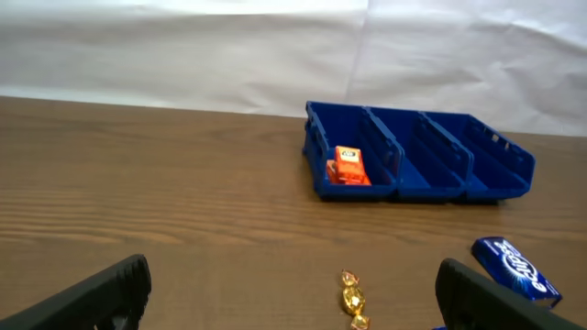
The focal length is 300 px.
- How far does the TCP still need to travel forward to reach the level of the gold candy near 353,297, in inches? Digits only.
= 4.7
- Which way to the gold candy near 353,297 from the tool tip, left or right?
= right
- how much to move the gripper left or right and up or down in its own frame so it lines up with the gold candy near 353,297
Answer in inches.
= 2.1 to the right, 5.9 down
